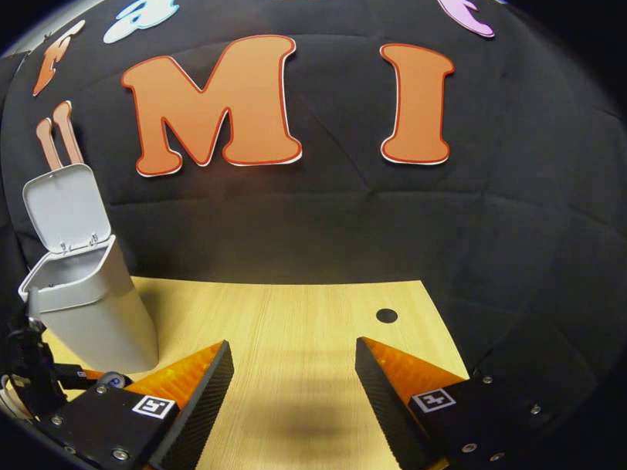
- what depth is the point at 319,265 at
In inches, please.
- Measured from the camera, the point at 319,265 is 30.3 inches away.
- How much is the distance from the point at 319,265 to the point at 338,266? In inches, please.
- Taking depth into account, the point at 319,265 and the point at 338,266 are 2.4 inches apart.
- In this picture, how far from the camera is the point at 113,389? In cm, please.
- From the lens, the point at 113,389 is about 6.0 centimeters away.
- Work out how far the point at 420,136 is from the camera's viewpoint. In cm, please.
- The estimated depth of the point at 420,136 from the camera is 53.0 centimeters.
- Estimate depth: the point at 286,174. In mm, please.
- The range from the camera to the point at 286,174 is 581 millimeters.
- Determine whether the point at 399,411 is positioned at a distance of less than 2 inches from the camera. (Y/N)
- N
